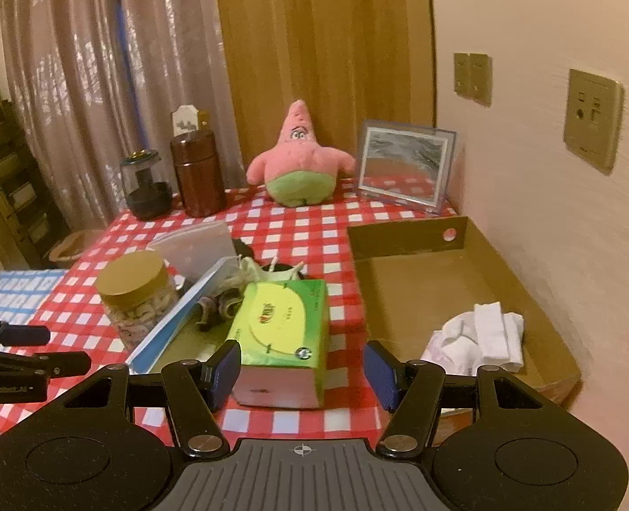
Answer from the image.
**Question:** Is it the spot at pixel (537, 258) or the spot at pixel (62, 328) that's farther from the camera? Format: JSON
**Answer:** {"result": "spot at pixel (62, 328)"}

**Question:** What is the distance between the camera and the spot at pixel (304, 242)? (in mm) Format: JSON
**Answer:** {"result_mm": 623}

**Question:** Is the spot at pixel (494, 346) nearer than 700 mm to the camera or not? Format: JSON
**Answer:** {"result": true}

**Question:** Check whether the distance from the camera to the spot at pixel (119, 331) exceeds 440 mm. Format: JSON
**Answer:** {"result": false}

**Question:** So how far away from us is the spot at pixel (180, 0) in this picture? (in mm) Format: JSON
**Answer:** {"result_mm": 1198}

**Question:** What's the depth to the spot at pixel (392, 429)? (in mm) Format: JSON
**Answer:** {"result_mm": 65}

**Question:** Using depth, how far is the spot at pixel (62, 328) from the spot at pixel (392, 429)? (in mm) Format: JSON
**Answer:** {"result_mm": 615}

